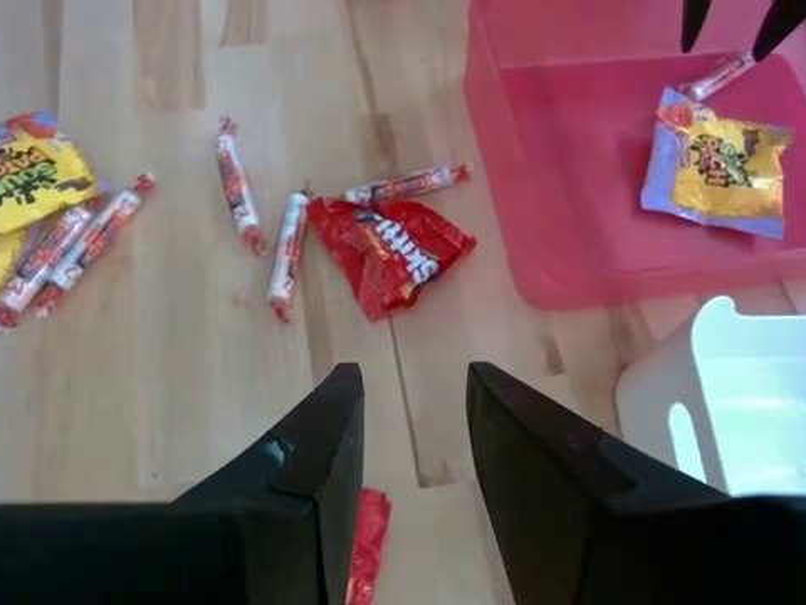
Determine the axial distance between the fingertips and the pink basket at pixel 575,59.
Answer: 303 millimetres
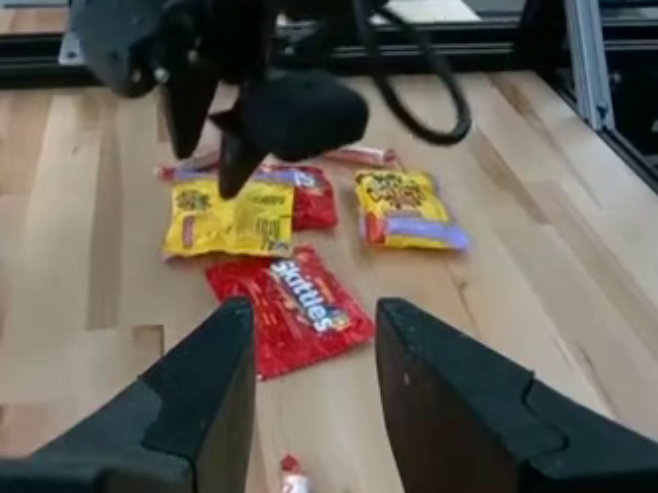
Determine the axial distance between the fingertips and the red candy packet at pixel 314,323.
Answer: 218 millimetres
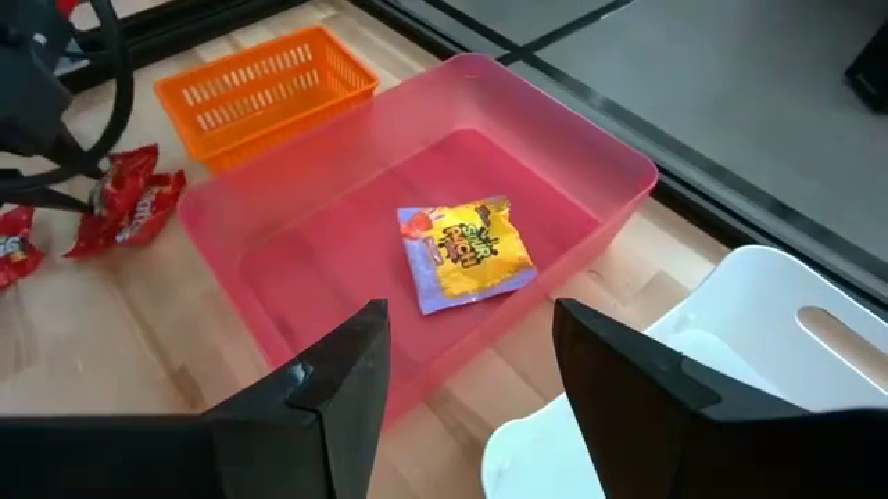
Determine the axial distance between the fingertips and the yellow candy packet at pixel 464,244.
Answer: 201 millimetres
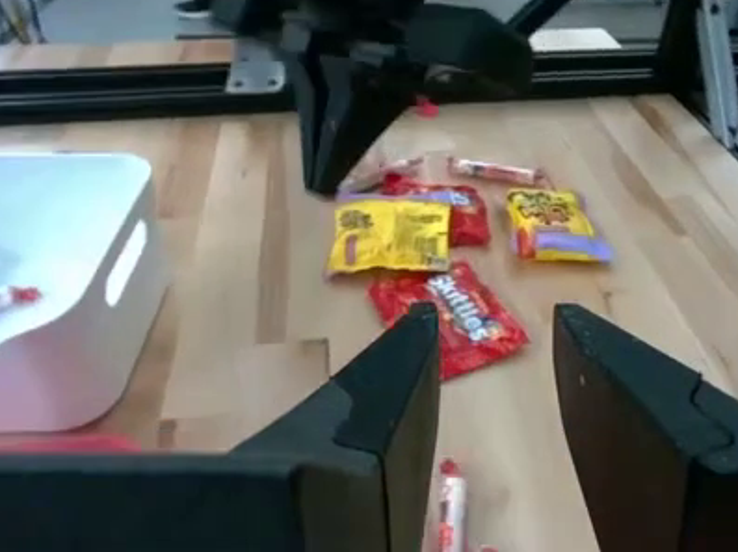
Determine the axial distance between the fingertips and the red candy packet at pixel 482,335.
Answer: 217 millimetres
